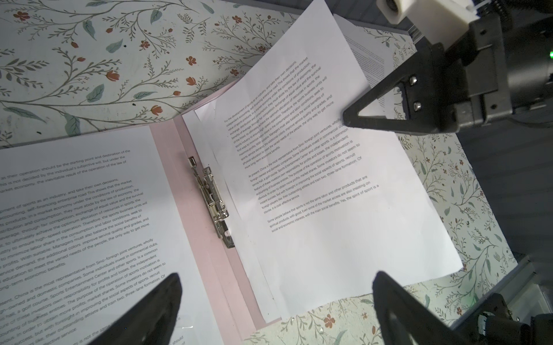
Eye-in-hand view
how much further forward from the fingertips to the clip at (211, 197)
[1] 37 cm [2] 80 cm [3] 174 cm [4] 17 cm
4
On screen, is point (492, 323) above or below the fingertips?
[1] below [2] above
1
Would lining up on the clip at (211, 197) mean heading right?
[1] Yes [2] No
2
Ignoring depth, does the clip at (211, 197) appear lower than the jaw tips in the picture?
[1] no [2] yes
1
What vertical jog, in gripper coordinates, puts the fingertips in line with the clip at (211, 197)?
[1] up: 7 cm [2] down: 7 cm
2
